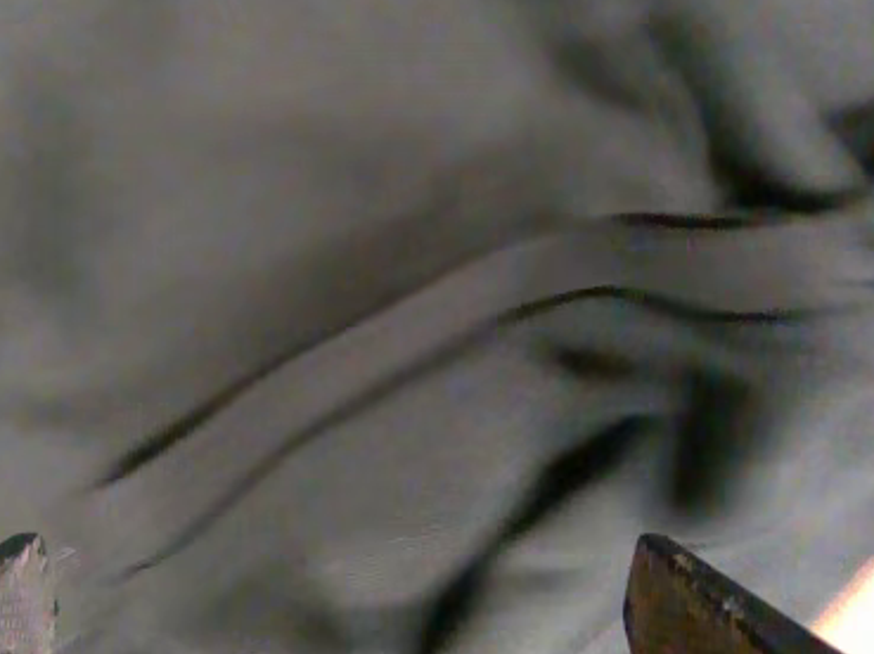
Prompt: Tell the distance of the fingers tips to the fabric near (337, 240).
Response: ~3.0 inches

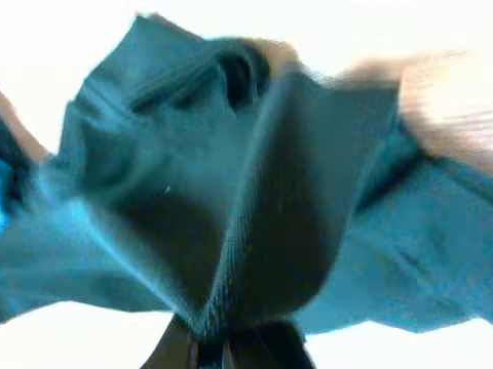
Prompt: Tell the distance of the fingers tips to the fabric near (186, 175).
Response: ~7.0 inches

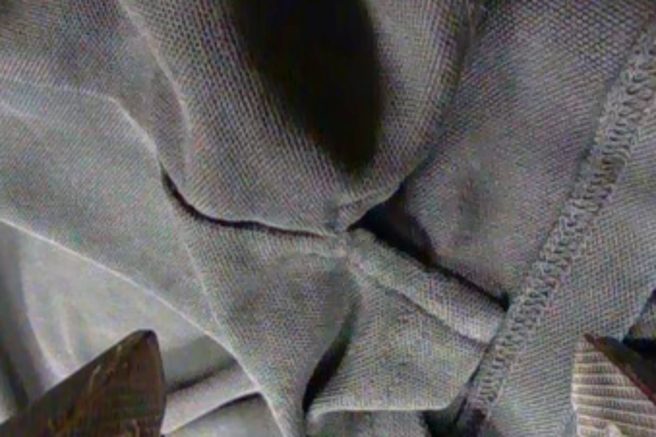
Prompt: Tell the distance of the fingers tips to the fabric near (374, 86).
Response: ~1.8 inches

